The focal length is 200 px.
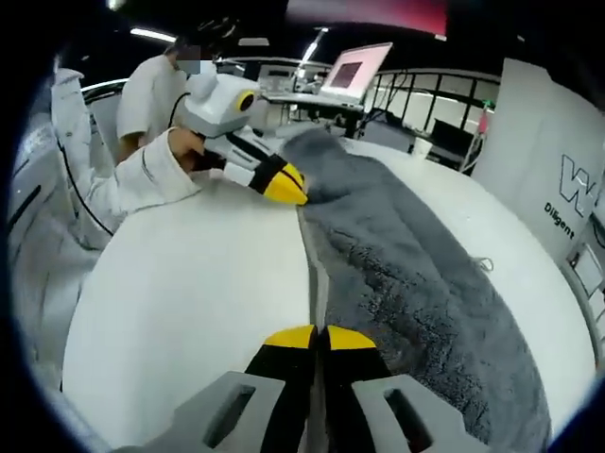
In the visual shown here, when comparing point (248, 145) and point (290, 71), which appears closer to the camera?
point (248, 145)

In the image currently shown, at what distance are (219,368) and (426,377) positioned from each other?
5.19 inches

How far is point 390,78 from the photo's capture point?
14.387 ft

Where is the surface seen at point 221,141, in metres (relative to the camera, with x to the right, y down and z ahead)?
(-0.101, -0.102, 0.184)

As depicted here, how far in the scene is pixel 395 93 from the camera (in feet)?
14.293

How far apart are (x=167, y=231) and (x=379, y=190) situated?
284mm

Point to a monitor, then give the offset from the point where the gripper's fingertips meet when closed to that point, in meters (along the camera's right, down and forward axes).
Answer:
(354,71), offset (0.121, -0.592, 0.356)

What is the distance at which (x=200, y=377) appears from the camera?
0.081m

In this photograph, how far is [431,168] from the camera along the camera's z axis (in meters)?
0.619

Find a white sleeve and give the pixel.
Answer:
(142, 175)

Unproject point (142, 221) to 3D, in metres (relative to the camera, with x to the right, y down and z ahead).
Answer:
(-0.204, -0.016, 0.172)

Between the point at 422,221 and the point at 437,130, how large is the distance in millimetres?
4059

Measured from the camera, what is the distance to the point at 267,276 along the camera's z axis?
0.152m

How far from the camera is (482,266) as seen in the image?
0.699ft

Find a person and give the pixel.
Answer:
(156,90)

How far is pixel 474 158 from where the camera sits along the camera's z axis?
1.855 meters

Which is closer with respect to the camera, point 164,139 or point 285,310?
point 285,310

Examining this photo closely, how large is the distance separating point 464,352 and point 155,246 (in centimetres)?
28.9

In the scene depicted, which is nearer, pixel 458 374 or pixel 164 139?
pixel 458 374

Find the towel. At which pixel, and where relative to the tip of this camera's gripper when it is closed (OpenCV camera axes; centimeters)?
(425,283), offset (8.3, -1.4, 2.0)

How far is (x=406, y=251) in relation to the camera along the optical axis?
0.173 m
